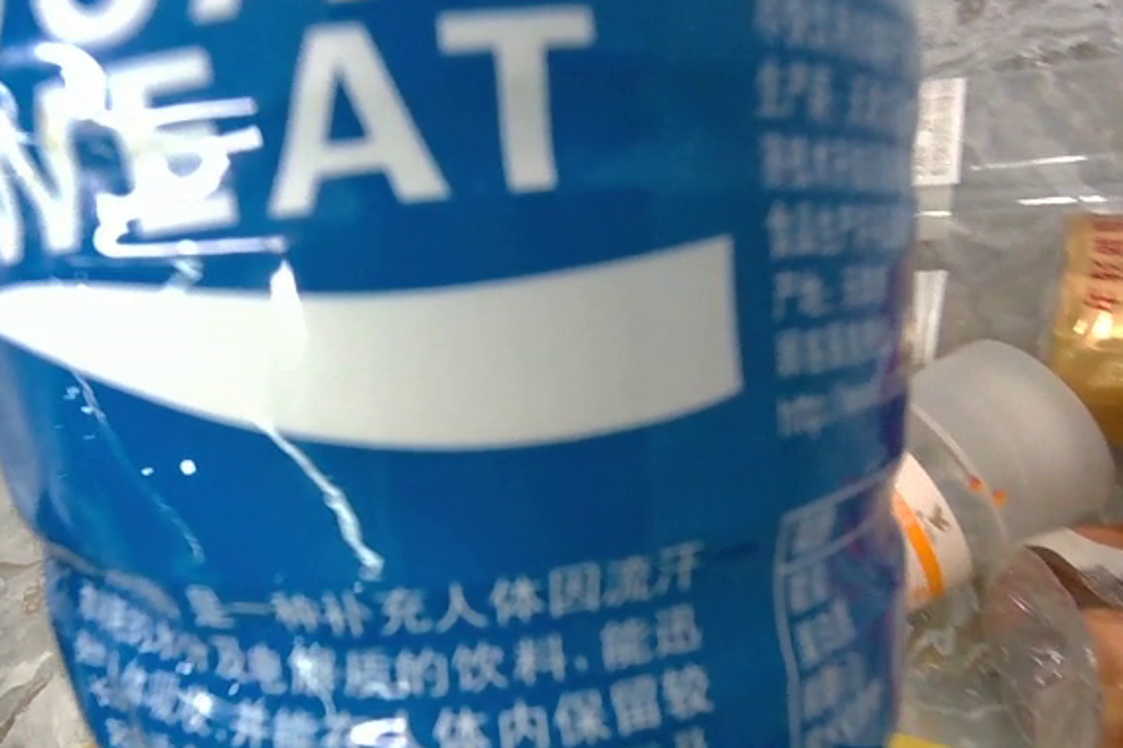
**Question:** The white cap at (1011, 419) stays where it is. Does the blue-labelled bottle need to be moved left or right to reach it?
**Answer:** right

**Question:** Given a maximum jaw aperture of 8.4 centimeters, is the white cap at (1011, 419) narrow enough to be grasped between the jaws?
**Answer:** Yes.

**Question:** would the blue-labelled bottle travel farther from the camera or closer to it on its way to the white cap at (1011, 419)?
**Answer:** farther

